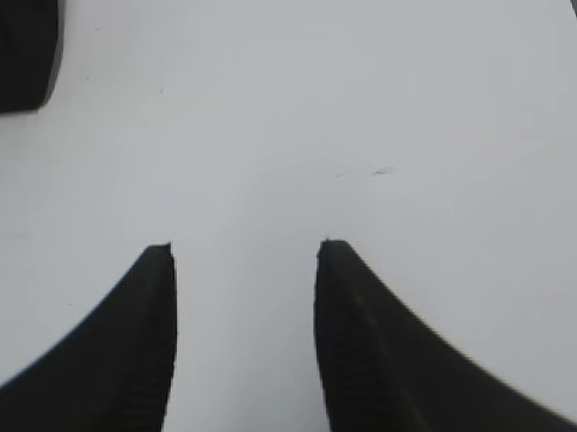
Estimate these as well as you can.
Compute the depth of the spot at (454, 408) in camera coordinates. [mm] about 70 mm
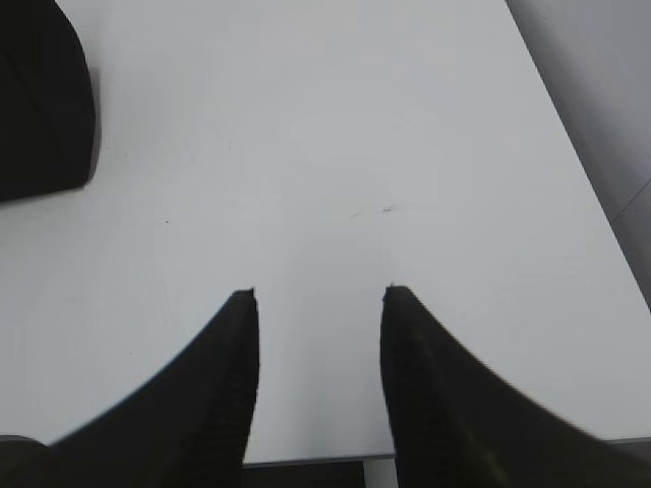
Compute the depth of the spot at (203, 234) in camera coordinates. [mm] about 370 mm
